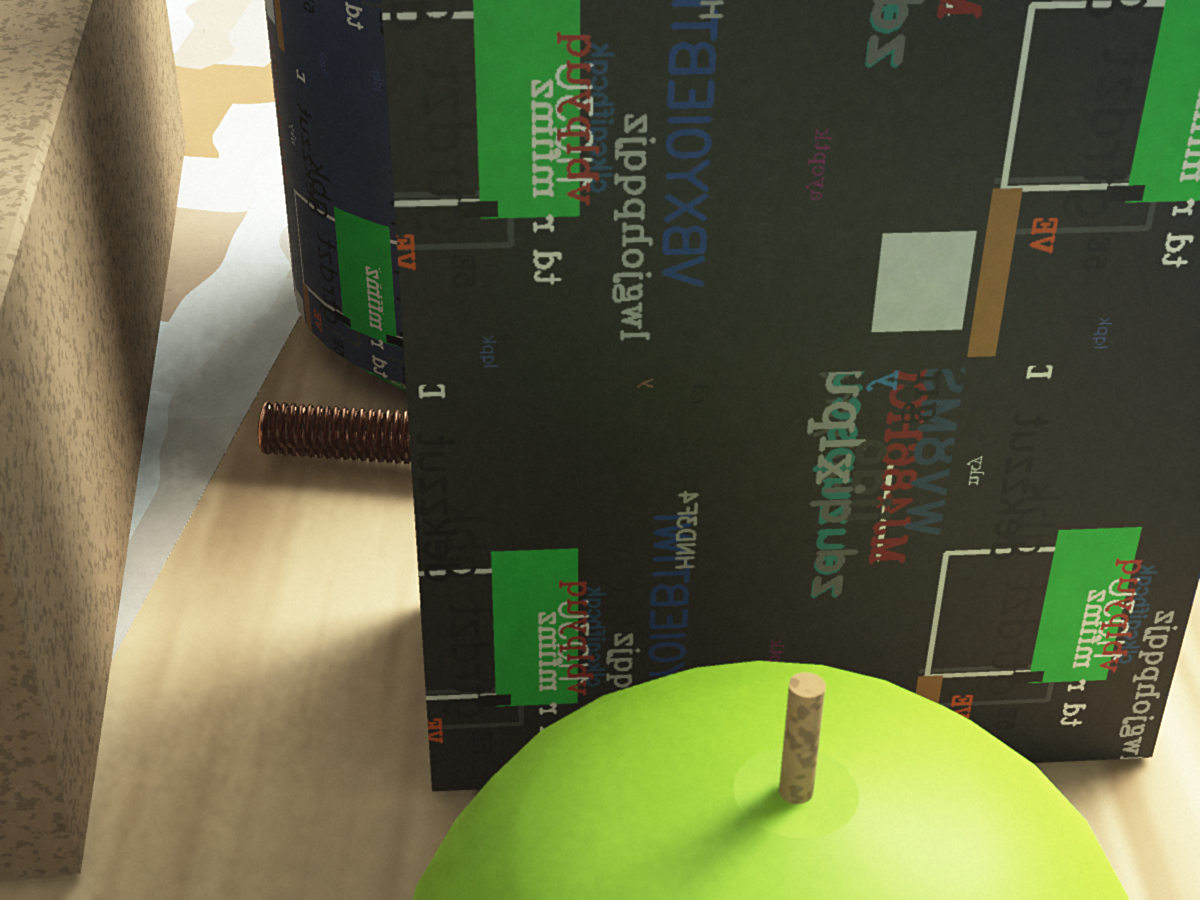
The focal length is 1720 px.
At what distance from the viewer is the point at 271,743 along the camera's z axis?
0.679ft

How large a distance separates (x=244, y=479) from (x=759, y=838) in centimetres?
14.8

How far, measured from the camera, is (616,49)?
0.150 metres

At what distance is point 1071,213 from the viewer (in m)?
0.163

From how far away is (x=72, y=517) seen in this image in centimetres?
19.8

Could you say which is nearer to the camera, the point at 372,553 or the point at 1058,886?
the point at 1058,886

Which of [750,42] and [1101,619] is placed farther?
[1101,619]

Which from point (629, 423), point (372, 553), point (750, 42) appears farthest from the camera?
point (372, 553)

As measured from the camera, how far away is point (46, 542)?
0.599 ft

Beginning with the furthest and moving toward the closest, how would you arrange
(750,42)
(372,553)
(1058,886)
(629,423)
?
(372,553) > (629,423) > (750,42) > (1058,886)

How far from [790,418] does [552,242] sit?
32 mm

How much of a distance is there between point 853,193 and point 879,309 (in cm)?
1.3

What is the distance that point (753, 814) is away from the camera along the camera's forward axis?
0.121 meters

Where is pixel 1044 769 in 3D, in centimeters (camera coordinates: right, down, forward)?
(5.3, 3.8, 20.5)

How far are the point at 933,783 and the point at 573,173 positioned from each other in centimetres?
6.4

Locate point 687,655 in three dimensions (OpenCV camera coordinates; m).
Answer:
(0.010, 0.023, 0.190)

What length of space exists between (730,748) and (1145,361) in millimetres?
72

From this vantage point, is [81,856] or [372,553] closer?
[81,856]

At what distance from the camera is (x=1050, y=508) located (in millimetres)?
183

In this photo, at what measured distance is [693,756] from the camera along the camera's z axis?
126mm

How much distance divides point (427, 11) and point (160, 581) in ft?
0.363

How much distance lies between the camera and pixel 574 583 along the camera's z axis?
0.184 meters

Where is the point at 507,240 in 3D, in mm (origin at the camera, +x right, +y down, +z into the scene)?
(-9, -19, 160)
